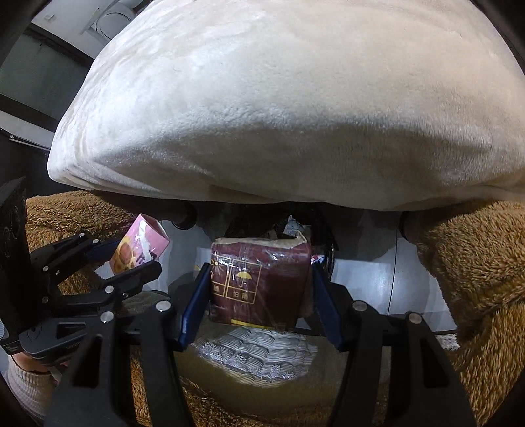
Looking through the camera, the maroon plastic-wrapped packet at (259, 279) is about 101 mm away.
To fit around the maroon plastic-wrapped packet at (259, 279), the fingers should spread 52 mm.
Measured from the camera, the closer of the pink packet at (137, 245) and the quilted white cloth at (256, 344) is the pink packet.
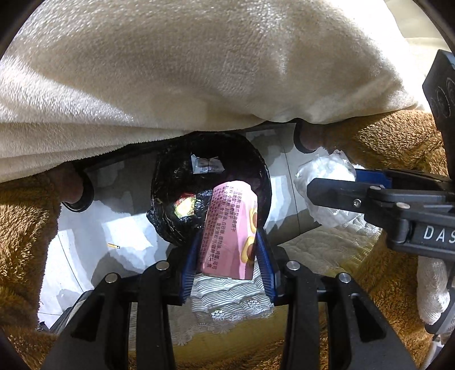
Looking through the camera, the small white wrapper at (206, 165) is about 434 mm away.
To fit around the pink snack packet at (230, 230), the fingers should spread 32 mm.
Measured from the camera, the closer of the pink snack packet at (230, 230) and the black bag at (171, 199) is the pink snack packet.
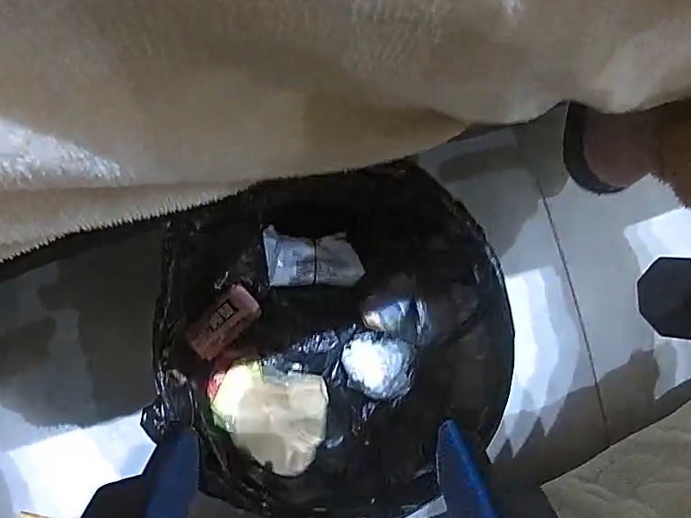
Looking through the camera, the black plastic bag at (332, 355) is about 466 mm away.
